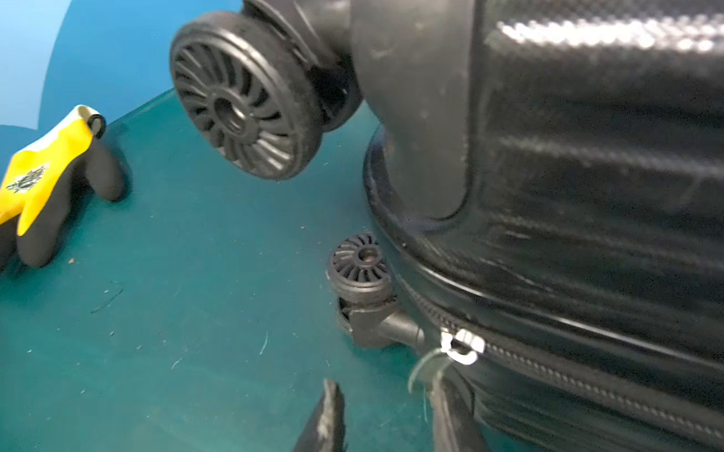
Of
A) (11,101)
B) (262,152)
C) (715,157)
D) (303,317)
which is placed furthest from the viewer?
(11,101)

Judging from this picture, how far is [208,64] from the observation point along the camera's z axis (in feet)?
0.418

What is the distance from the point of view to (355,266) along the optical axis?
0.703ft

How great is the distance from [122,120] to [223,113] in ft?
1.693

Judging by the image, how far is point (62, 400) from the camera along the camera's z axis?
0.263 metres

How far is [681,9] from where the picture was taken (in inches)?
2.24

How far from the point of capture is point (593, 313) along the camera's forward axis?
0.340 feet

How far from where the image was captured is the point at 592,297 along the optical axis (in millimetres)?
100

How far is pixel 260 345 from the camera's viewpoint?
26.3 cm

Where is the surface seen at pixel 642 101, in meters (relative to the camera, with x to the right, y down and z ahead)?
(0.051, -0.021, 0.065)

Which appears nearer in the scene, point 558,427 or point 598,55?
point 598,55

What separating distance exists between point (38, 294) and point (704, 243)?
17.18 inches

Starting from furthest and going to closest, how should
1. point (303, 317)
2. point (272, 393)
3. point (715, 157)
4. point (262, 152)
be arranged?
point (303, 317) → point (272, 393) → point (262, 152) → point (715, 157)

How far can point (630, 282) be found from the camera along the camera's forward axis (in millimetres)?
91

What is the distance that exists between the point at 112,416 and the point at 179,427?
0.161 ft

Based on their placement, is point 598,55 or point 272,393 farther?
point 272,393

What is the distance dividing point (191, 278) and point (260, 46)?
244 mm

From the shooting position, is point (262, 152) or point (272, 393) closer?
point (262, 152)

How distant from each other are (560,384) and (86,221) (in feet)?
1.462

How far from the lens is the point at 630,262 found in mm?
86

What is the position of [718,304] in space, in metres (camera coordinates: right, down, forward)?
(0.082, 0.017, 0.082)

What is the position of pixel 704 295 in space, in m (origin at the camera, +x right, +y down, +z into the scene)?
(0.079, 0.015, 0.083)
